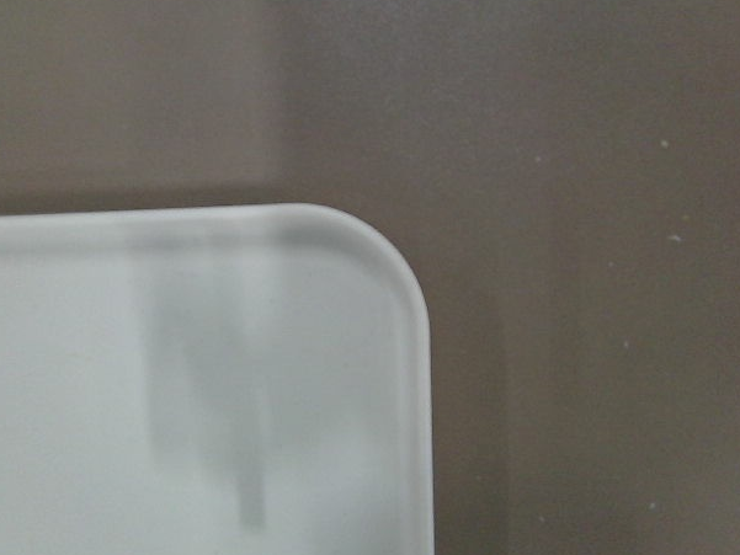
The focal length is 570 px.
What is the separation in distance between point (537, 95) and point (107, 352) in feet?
0.470

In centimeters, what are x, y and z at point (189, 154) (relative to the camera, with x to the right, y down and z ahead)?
(-5.2, -3.5, 16.3)

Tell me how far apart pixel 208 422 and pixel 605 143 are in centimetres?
13.7

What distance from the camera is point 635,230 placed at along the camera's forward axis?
0.153m

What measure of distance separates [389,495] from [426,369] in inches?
1.59

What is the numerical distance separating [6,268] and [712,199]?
202 mm

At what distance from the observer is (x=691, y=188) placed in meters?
0.151

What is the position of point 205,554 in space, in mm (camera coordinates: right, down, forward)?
(-50, 85, 173)

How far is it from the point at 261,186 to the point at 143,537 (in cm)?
11.4

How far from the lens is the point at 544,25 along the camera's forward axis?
0.150 m

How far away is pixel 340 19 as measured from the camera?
15.5 cm

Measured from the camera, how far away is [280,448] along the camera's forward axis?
16.8 cm

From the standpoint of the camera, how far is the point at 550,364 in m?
0.159

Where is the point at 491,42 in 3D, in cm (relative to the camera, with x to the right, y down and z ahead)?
(3.2, -6.3, 15.2)

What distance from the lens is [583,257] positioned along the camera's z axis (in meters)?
0.156

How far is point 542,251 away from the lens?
15.6 cm

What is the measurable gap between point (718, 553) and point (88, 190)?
20.9 cm

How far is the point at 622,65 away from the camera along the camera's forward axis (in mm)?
149
